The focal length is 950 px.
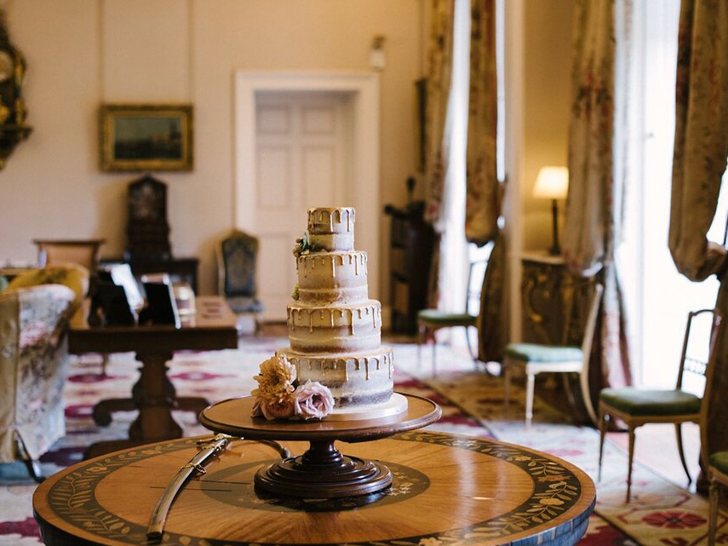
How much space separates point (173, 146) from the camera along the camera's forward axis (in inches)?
396

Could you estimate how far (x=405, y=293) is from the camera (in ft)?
31.8

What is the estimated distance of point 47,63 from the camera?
9923mm

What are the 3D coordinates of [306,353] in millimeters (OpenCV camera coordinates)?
(-116, 165, 1946)

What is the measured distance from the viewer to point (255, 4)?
10160 mm

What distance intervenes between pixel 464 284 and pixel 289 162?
2.82m

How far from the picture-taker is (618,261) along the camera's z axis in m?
5.56

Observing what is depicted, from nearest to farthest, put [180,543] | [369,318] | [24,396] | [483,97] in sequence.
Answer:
1. [180,543]
2. [369,318]
3. [24,396]
4. [483,97]

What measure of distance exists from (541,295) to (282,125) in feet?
16.7

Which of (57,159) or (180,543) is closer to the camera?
(180,543)

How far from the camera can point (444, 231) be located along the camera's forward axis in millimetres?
9037

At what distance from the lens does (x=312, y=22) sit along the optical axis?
10.2 meters

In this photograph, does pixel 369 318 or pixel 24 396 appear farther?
pixel 24 396

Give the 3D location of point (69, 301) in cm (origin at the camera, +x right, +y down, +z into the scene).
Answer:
(-154, 15, 501)

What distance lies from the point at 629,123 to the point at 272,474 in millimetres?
4056

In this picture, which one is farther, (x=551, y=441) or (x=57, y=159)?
(x=57, y=159)

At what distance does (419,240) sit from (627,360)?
4184 mm

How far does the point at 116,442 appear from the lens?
16.6 ft

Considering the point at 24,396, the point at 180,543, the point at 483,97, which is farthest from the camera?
the point at 483,97

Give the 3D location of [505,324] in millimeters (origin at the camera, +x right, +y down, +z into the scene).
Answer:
(1098, 397, 7401)

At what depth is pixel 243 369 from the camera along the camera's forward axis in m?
7.85

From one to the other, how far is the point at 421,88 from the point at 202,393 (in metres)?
4.65

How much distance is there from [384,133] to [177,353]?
11.1ft
